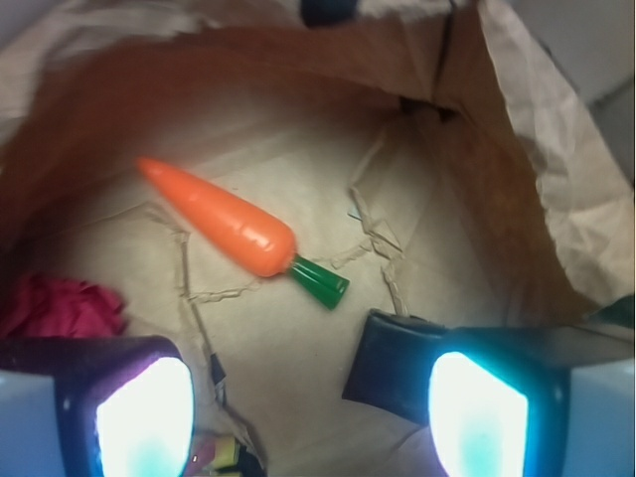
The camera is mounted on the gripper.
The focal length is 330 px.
The spot at pixel (x=332, y=244) or the spot at pixel (x=535, y=144): which one is farther away from the camera?
The spot at pixel (x=332, y=244).
What's the distance from my viewpoint to the spot at pixel (x=361, y=432)? A rough figure will do. Write numbers in words.
Seventeen centimetres.
Estimate the camera's range to the spot at pixel (x=461, y=311). A rough figure will do. Write numbers in words.
Eighteen centimetres.
How far do you reckon the spot at pixel (x=361, y=432) is from the spot at pixel (x=535, y=144)? A rough figure will do. Write numbers in words.
Sixteen centimetres.
Tell me the distance from the camera to the spot at pixel (x=451, y=31). A rough figure will do. Write numbers in words.
Nine centimetres.
What's the distance from my viewpoint to the spot at pixel (x=565, y=236)? A rough figure will do. Write numbers in words.
Nine centimetres.
